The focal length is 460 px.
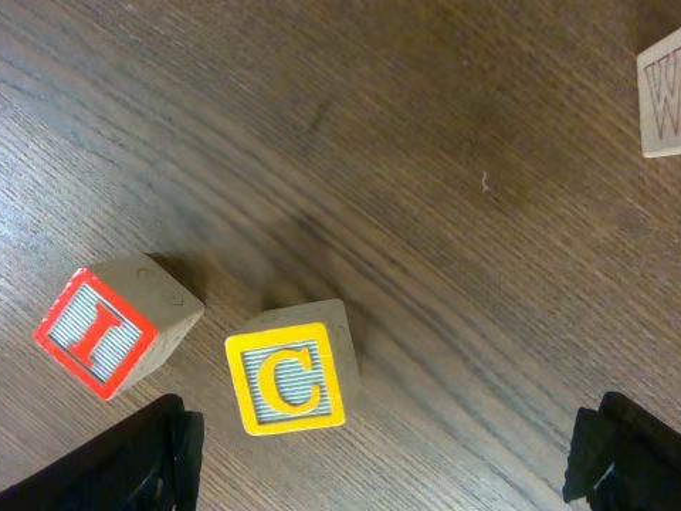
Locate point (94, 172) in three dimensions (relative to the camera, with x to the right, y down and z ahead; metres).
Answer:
(-0.085, -0.029, 0.162)

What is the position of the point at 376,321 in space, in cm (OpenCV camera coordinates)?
(1.2, 2.2, 15.2)

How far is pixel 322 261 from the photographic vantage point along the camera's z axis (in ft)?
0.501

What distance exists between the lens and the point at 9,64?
0.531 feet

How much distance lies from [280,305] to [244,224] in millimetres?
30

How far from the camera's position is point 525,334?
0.475 feet

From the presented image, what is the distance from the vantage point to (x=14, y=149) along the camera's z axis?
166 millimetres

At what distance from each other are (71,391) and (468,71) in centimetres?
17.9

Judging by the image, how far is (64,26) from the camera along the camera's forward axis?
0.515 ft

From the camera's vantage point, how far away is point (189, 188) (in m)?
0.157

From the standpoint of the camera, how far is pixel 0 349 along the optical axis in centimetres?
17.8

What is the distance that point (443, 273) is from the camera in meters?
0.147

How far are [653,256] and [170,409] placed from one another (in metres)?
0.144

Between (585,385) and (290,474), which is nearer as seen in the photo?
(585,385)

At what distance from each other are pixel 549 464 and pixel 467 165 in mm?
102

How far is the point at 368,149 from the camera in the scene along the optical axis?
146mm

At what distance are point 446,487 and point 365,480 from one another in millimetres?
28

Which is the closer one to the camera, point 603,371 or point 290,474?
point 603,371

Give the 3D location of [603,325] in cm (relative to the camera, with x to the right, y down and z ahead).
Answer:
(8.3, 2.2, 14.1)

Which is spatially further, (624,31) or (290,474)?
(290,474)

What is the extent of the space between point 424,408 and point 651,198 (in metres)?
0.098
